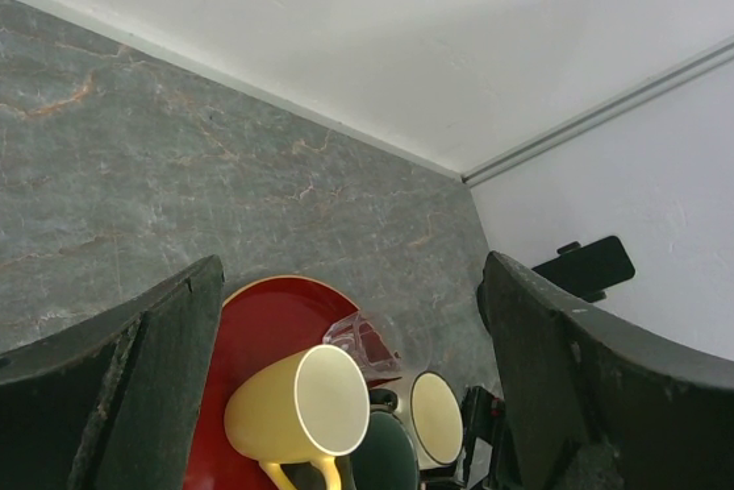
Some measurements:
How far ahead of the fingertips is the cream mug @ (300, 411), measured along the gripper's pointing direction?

0.04 m

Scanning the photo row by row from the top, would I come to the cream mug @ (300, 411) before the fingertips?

no

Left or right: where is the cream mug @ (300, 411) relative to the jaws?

left

